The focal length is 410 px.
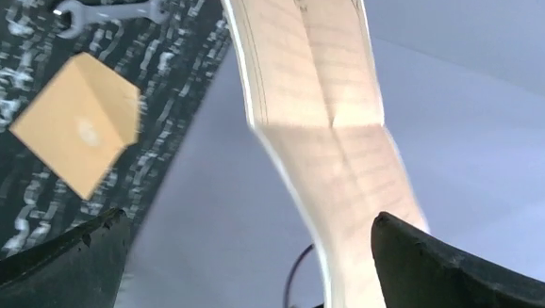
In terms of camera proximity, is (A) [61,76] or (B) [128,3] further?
(B) [128,3]

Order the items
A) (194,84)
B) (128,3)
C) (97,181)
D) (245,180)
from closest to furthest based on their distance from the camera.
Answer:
1. (128,3)
2. (97,181)
3. (194,84)
4. (245,180)

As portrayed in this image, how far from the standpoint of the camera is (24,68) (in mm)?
416

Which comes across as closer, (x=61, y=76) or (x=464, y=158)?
(x=61, y=76)

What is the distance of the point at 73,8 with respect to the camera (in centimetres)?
43.7

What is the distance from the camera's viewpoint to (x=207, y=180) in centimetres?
91.8

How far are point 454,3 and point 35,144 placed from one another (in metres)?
0.707

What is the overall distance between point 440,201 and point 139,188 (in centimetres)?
62.4

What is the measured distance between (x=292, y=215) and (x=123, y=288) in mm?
423

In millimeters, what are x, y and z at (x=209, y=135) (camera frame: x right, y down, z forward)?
(-145, -43, 936)

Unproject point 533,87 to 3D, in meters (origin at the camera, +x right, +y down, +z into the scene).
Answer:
(0.547, -0.140, 0.876)

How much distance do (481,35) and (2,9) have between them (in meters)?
0.776

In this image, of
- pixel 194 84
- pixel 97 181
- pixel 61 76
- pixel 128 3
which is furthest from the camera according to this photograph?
pixel 194 84

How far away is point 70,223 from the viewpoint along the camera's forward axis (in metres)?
0.618

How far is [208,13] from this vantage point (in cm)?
77.0

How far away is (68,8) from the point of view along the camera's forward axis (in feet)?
1.414

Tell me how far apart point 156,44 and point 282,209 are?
17.15 inches

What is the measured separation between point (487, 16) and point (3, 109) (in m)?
0.759

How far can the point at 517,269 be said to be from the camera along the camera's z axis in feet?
2.697

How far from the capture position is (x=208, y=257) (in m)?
0.892

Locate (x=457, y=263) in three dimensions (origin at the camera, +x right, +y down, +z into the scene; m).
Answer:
(0.041, 0.024, 0.092)

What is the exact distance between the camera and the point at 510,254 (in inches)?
32.69
